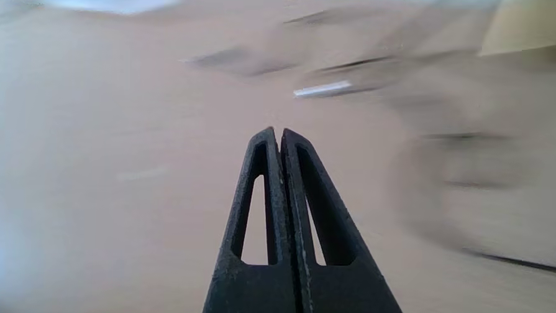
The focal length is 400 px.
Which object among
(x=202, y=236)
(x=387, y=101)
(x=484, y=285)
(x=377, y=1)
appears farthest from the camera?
(x=377, y=1)

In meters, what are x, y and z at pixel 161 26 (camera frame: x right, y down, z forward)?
(-0.165, -0.182, 0.552)

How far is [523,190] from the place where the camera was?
1.172 ft

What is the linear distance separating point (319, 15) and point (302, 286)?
19.36 inches

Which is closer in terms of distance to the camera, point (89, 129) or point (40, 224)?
point (40, 224)

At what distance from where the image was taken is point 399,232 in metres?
0.346

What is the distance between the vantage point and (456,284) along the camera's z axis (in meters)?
0.318

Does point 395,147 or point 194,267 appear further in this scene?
point 395,147

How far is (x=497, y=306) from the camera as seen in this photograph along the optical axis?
1.005 ft

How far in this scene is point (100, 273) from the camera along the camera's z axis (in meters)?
0.353

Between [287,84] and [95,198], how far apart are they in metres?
0.241

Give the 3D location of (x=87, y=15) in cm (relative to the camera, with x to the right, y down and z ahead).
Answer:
(-29.7, -21.8, 60.0)

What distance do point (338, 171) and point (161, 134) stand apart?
0.641 feet

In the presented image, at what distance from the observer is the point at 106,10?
600 mm

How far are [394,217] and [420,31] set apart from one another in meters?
0.246

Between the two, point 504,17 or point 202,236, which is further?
point 504,17

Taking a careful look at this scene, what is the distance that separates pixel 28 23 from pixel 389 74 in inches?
22.11

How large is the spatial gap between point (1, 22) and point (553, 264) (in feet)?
2.613

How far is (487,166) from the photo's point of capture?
374mm

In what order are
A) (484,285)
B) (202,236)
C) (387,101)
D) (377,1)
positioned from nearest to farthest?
1. (484,285)
2. (202,236)
3. (387,101)
4. (377,1)

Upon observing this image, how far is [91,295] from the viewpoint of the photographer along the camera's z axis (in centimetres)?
34.2

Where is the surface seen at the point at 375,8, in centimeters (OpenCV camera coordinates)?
(12.1, -18.6, 51.8)

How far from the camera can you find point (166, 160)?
416 mm
